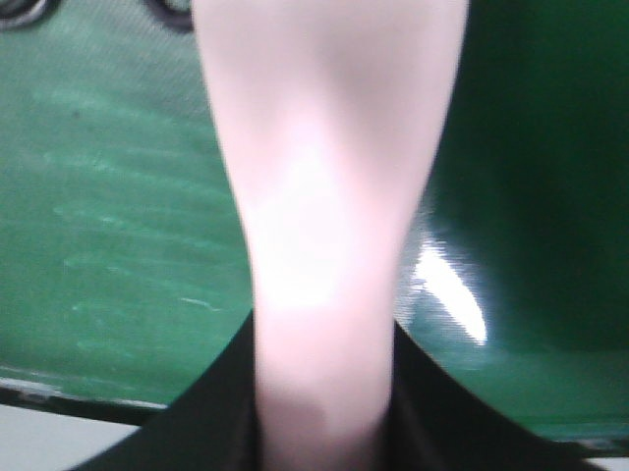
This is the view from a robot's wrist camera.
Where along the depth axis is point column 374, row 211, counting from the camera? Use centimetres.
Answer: Estimated at 8.5 centimetres.
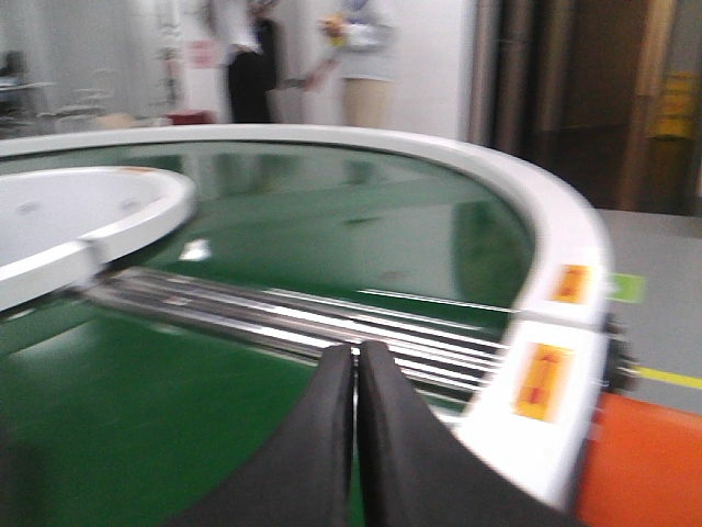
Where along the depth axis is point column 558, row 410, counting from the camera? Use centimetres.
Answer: Estimated at 31.7 centimetres.
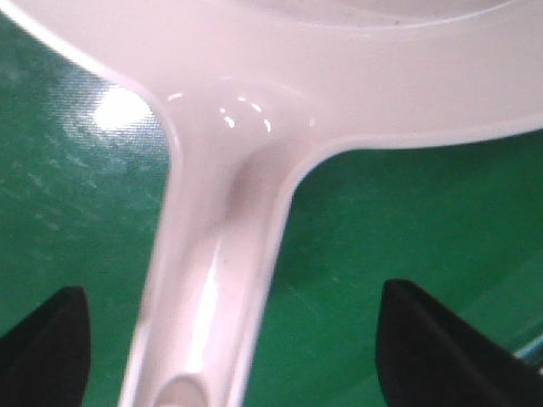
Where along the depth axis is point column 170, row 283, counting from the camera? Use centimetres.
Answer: Estimated at 13.2 centimetres.
